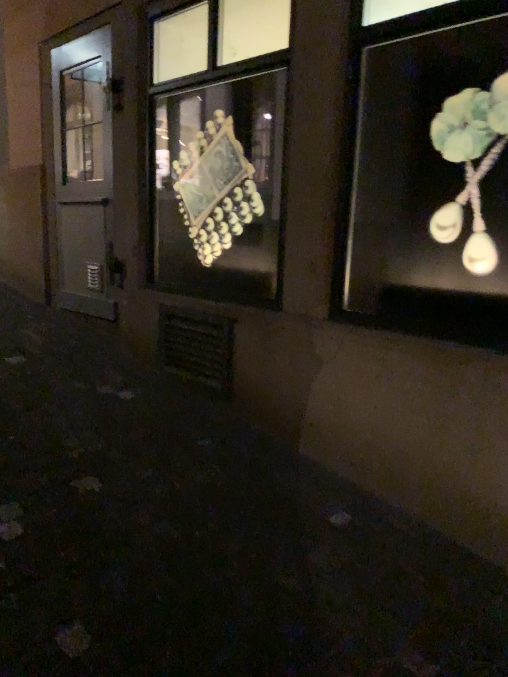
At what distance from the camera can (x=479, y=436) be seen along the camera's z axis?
201cm

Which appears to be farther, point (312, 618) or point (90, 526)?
point (90, 526)

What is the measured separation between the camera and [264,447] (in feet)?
8.89

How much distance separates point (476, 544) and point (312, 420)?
2.82 feet

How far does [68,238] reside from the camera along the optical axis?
4305 millimetres

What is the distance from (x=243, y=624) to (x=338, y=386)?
1.12 meters

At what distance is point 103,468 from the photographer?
7.77 ft

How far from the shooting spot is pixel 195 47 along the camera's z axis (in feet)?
10.1

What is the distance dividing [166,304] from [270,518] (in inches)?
63.4

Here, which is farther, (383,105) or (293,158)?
(293,158)

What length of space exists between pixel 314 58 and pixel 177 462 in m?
1.88

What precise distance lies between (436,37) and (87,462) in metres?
2.21

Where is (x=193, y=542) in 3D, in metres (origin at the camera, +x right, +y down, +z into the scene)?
(-0.21, 0.74, 1.95)

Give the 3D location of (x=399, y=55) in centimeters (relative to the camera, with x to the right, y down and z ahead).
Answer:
(58, -109, 222)

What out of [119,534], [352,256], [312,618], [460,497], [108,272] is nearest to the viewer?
[312,618]

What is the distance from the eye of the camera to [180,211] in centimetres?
327

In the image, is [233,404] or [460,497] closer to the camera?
[460,497]

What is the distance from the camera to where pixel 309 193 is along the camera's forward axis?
2525mm

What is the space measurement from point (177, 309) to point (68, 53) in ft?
7.31

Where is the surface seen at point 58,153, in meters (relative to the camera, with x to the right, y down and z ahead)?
(-1.50, -1.37, 4.30)

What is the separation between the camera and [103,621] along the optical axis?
1.59 m

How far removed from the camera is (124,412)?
2.92 m

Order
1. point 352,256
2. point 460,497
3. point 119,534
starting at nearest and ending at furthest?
point 119,534, point 460,497, point 352,256
